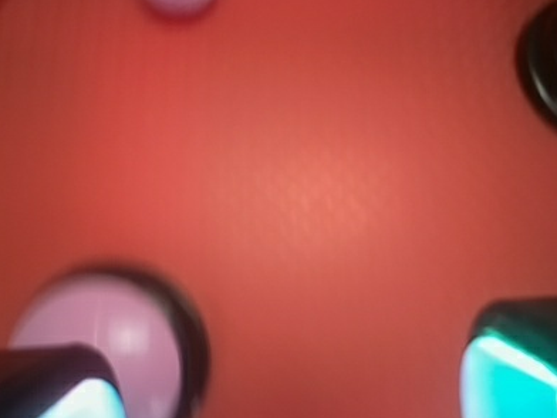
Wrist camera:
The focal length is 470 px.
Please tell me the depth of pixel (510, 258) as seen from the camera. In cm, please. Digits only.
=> 23.6
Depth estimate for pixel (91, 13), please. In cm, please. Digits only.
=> 24.6
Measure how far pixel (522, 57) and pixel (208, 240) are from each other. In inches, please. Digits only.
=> 7.8
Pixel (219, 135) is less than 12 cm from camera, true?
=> no
